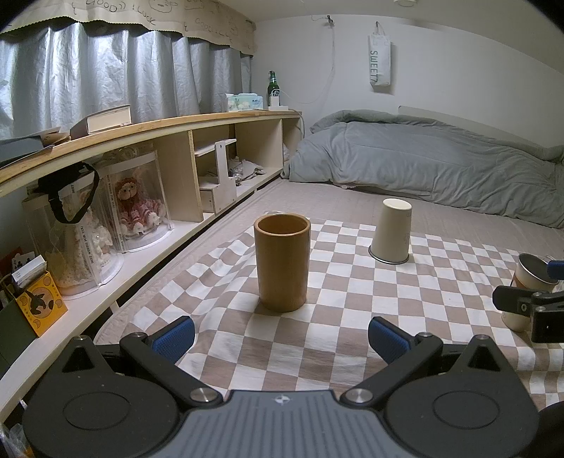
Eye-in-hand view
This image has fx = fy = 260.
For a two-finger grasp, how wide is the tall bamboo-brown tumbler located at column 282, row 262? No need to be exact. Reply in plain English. Roughly 68 millimeters.
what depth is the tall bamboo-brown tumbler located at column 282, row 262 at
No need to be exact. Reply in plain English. Roughly 319 millimeters.
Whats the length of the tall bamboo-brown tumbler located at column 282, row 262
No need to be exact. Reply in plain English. It measures roughly 137 millimeters.
